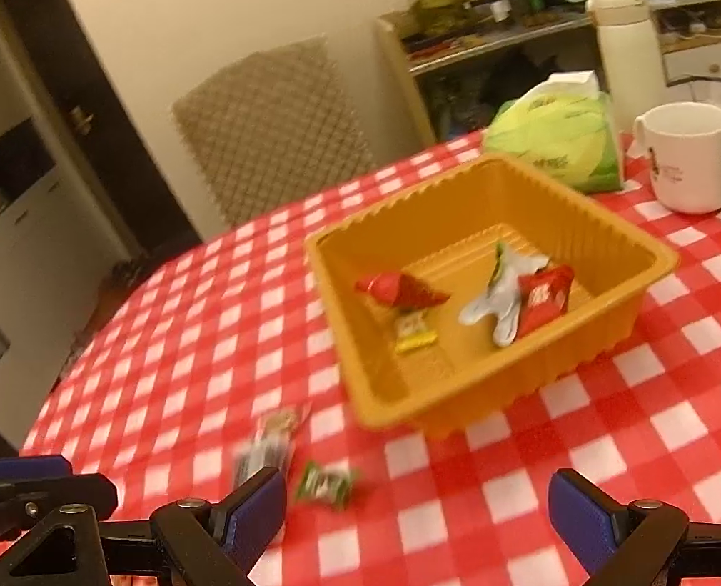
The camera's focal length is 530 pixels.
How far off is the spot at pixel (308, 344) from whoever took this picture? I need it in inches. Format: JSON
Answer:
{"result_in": 19.4}
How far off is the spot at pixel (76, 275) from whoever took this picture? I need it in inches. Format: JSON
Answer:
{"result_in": 110.2}
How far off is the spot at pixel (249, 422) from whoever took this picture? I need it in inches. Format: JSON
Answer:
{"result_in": 17.0}
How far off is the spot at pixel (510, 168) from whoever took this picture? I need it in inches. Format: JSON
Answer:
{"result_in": 18.8}
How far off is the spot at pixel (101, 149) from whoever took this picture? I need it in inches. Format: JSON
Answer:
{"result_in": 119.5}
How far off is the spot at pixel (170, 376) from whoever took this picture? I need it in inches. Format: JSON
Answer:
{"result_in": 21.8}
